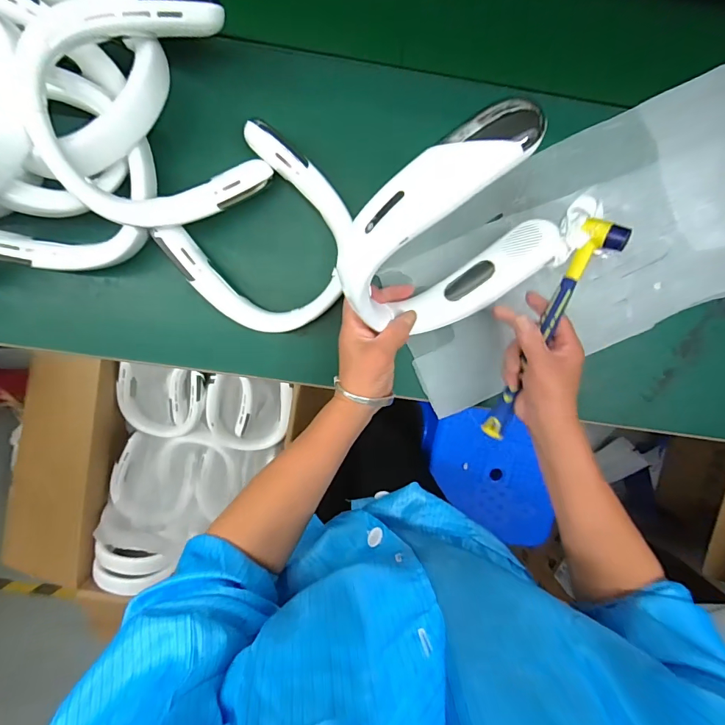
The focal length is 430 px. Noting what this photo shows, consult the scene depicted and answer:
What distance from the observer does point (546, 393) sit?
42.7 centimetres

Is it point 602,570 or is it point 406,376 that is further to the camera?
point 406,376

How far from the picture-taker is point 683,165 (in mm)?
524

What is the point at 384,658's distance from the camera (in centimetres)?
23.7

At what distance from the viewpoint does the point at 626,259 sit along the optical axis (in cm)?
53.4

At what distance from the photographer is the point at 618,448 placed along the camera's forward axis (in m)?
1.344

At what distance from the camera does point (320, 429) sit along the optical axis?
1.388ft

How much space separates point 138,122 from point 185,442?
2.467 ft

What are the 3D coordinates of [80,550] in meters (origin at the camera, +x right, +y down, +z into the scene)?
(-0.625, 0.416, 0.950)

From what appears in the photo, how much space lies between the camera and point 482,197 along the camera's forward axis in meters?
0.507

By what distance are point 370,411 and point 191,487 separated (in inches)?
29.92

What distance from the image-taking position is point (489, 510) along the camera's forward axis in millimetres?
897

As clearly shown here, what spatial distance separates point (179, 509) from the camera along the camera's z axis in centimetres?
101.5

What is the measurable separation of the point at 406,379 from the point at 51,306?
1.532 feet

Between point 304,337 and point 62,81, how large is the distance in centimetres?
34.3

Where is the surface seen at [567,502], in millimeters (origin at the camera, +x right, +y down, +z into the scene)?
(201, 137, 421)

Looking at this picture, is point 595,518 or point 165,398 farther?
point 165,398

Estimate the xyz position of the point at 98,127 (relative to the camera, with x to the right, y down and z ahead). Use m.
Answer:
(-0.255, -0.227, 0.414)

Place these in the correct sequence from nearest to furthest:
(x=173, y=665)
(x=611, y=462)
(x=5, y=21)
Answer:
(x=173, y=665) < (x=5, y=21) < (x=611, y=462)

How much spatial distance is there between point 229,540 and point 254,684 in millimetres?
162

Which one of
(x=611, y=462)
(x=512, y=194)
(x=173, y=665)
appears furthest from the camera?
(x=611, y=462)

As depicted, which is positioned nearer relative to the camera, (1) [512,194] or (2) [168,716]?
(2) [168,716]

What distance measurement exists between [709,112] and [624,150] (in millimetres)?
95
